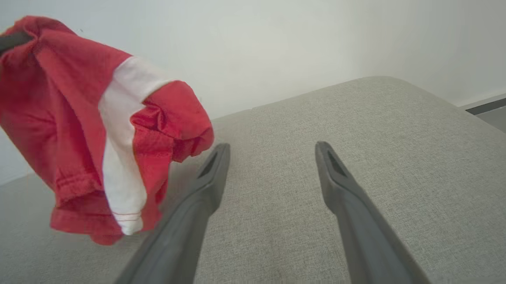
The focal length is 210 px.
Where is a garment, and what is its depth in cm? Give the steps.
Position in the image: (66, 122)
Edge pixels: (55, 197), (124, 51)
Size in the image = √((124 - 55)² + (197 - 51)²) = 161 px
True size ≈ 14.3 cm
Depth = focal length · true size / size in the image = 210 · 14.3 / 161 = 18.7 cm
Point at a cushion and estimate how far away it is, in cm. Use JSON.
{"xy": [393, 144], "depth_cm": 27.7}
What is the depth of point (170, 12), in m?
0.481
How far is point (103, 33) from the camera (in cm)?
48.2
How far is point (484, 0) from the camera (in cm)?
54.3
